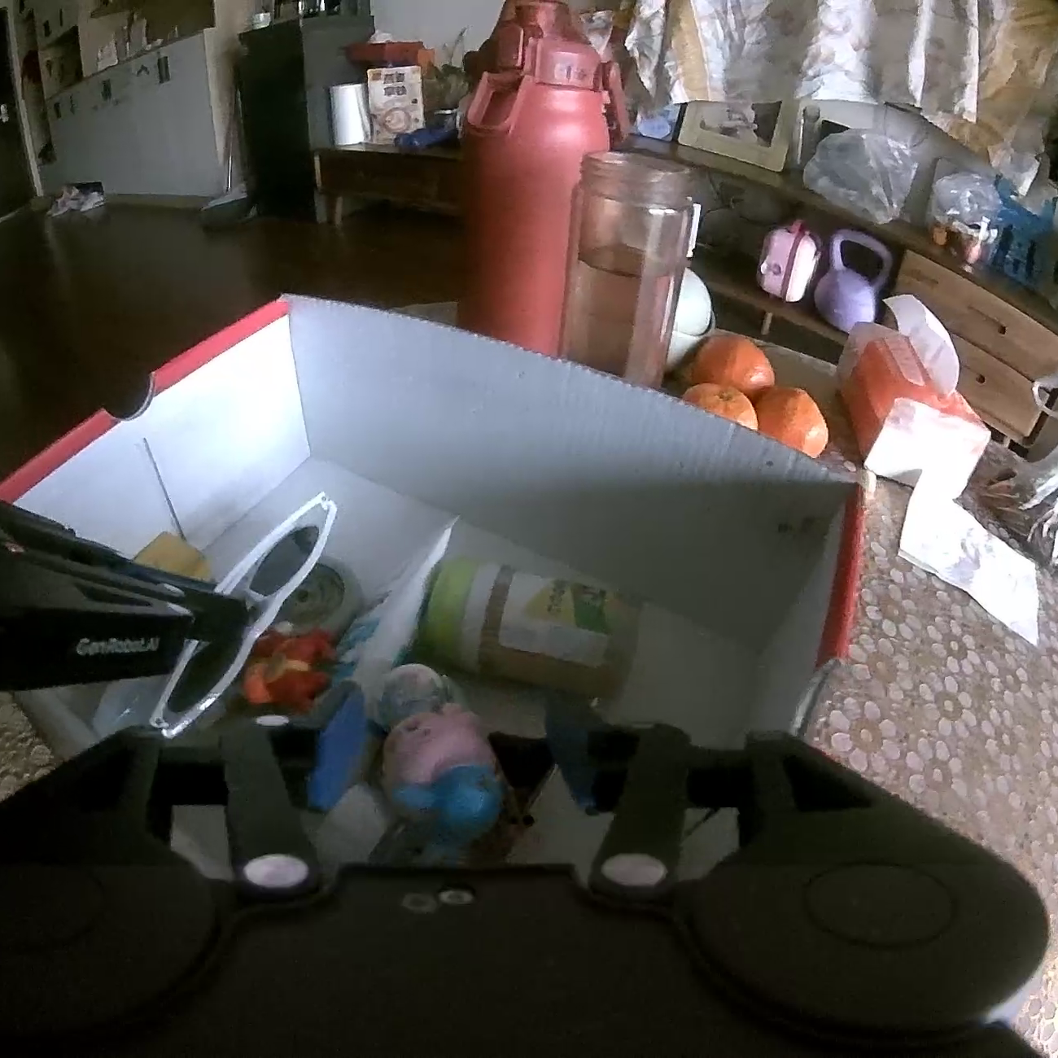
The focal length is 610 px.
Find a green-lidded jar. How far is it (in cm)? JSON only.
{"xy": [491, 618], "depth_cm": 22.7}
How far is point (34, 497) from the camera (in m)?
0.199
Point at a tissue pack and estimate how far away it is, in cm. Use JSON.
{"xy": [915, 427], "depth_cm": 32.0}
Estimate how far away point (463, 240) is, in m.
0.382
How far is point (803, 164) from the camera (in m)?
1.212
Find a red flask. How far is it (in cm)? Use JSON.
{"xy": [544, 104], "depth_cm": 28.6}
